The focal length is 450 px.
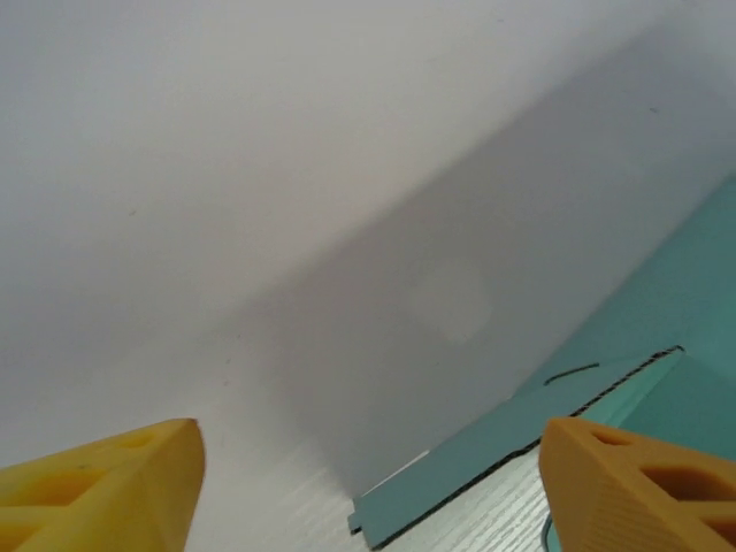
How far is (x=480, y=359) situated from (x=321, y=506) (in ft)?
0.30

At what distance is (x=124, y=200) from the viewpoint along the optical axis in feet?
0.60

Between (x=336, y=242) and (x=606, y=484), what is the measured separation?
0.484 ft

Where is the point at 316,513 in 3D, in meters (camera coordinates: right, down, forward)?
(-0.019, 0.094, 0.177)

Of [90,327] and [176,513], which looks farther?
[90,327]

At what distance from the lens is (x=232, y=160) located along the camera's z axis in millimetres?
197

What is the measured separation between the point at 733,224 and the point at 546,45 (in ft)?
0.47

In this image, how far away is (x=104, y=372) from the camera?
171 mm

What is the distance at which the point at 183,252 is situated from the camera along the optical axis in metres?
0.18

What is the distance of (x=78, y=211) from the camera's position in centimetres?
18.0

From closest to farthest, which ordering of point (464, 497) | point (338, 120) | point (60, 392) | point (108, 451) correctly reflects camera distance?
point (108, 451), point (60, 392), point (464, 497), point (338, 120)

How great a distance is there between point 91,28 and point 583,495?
0.798 feet

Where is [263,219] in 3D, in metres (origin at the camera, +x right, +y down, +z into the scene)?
(-0.043, -0.025, 0.195)

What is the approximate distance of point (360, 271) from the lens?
0.20 metres

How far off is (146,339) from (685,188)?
28.3 cm

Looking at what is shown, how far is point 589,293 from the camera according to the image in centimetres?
22.2

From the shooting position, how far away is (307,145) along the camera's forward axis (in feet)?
0.68

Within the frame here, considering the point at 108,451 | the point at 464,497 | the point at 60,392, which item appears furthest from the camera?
the point at 464,497

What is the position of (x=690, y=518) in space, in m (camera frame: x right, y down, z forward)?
(0.043, 0.032, 0.059)

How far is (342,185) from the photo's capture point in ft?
0.68

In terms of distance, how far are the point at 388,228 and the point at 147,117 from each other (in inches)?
4.51

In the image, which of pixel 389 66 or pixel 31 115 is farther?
pixel 389 66

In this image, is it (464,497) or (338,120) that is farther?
(338,120)
